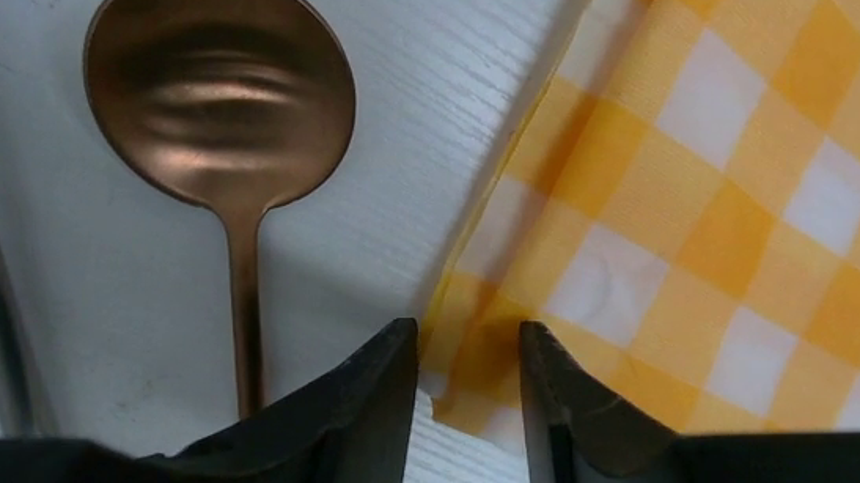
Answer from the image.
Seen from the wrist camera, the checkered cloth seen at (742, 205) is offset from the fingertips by 7 centimeters right.
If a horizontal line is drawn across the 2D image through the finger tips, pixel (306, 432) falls below it.
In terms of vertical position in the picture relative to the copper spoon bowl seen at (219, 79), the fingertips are further down.
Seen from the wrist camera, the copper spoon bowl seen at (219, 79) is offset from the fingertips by 5 centimeters left.
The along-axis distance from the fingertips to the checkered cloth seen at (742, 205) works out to 3 centimeters.
